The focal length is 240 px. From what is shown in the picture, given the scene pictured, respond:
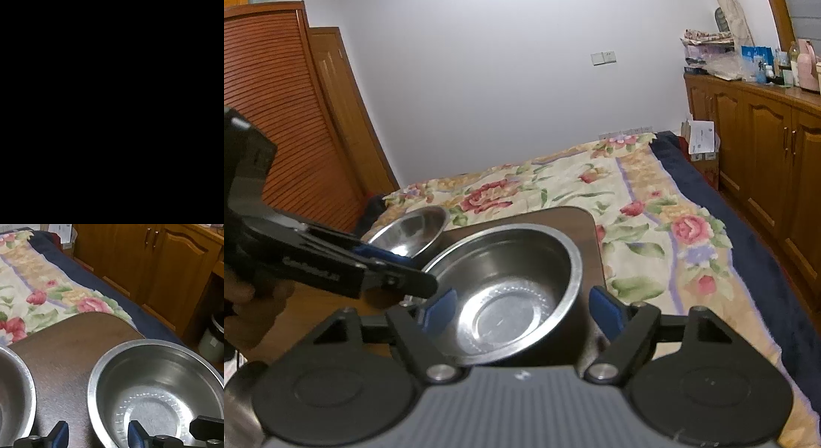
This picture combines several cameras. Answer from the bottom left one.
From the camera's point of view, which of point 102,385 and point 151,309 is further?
point 151,309

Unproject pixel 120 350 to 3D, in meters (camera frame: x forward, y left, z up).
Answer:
(0.194, -0.007, -0.012)

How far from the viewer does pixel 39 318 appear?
0.668m

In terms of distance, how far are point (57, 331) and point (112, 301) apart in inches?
21.41

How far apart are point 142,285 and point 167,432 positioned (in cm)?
127.0

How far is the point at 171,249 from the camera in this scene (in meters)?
1.141

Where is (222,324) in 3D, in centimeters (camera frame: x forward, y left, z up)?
(132.0, -66.3, 8.5)

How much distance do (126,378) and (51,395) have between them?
67mm

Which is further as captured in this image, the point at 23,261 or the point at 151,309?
the point at 151,309

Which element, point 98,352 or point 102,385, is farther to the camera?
point 98,352

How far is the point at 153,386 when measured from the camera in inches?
8.39

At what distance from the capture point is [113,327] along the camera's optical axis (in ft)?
0.908

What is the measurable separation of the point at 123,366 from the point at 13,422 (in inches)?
3.95

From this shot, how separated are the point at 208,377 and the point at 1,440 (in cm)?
18.3

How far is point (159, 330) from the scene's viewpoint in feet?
2.455

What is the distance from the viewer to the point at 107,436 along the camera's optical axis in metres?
0.140

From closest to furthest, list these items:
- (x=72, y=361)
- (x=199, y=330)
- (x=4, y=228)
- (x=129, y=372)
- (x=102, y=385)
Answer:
(x=102, y=385)
(x=129, y=372)
(x=72, y=361)
(x=199, y=330)
(x=4, y=228)

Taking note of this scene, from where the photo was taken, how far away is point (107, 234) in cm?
143.8

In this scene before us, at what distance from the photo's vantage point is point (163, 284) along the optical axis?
126.8 centimetres

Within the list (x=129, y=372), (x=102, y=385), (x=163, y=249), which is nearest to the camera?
(x=102, y=385)

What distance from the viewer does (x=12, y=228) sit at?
1708mm

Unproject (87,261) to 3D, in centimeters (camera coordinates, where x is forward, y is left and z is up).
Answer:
(170.3, 17.3, 55.5)

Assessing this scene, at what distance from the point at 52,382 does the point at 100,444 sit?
0.073 meters
